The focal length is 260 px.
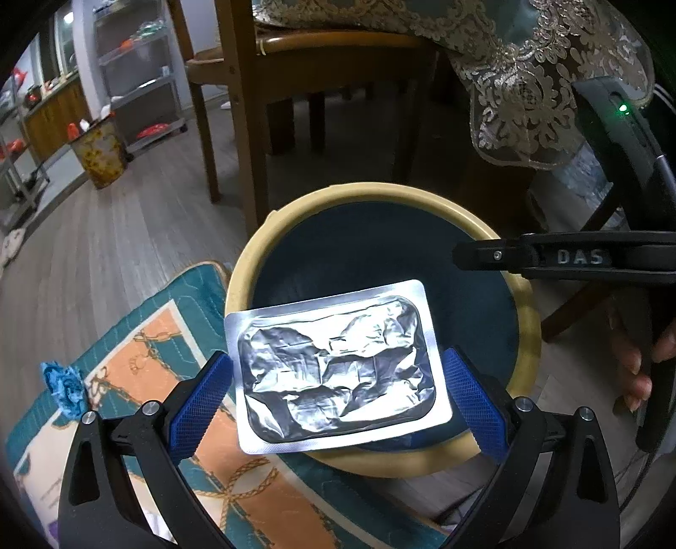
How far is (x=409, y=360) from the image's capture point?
107mm

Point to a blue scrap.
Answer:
[64, 384]

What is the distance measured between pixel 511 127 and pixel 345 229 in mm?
254

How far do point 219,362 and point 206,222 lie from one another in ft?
1.968

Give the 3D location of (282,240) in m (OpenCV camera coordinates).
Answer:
(-0.050, -0.034, 0.224)

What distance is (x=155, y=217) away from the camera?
607mm

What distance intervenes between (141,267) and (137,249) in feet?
0.252

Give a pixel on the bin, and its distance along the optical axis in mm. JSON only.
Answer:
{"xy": [382, 199], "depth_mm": 257}

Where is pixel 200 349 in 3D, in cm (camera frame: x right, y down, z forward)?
(-11.0, 5.6, 18.1)

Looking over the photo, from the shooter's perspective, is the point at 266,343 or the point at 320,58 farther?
the point at 320,58

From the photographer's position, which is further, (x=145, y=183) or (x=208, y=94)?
(x=208, y=94)

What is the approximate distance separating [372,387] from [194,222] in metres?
0.653

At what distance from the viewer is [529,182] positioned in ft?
0.898

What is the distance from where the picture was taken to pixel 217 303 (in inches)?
8.79

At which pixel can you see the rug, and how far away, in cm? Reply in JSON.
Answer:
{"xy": [140, 338], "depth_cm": 18.0}

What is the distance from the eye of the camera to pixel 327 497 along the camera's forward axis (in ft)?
0.419

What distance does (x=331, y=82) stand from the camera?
27.6 centimetres

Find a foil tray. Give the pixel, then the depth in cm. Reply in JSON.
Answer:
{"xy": [336, 368], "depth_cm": 10.7}

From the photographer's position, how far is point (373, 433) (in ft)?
0.318

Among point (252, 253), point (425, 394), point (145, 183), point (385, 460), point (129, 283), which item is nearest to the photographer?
point (425, 394)

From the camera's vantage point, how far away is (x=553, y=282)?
527 mm
